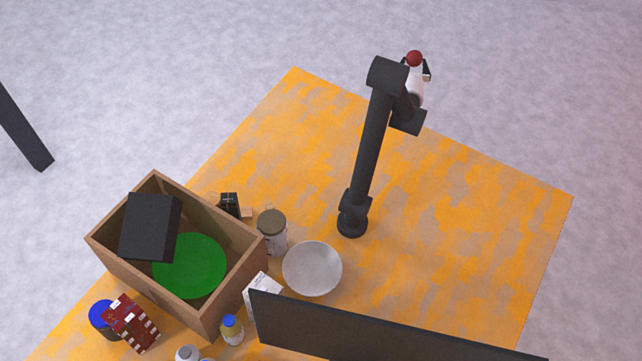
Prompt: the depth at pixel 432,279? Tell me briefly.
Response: Pixel 432,279 sits about 1.51 metres away.

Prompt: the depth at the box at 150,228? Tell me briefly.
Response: The box at 150,228 sits about 1.29 metres away.

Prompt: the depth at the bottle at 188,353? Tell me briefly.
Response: The bottle at 188,353 sits about 1.25 metres away.

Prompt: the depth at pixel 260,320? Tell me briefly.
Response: Pixel 260,320 sits about 1.14 metres away.

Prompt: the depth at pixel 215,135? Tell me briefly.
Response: Pixel 215,135 sits about 2.78 metres away.

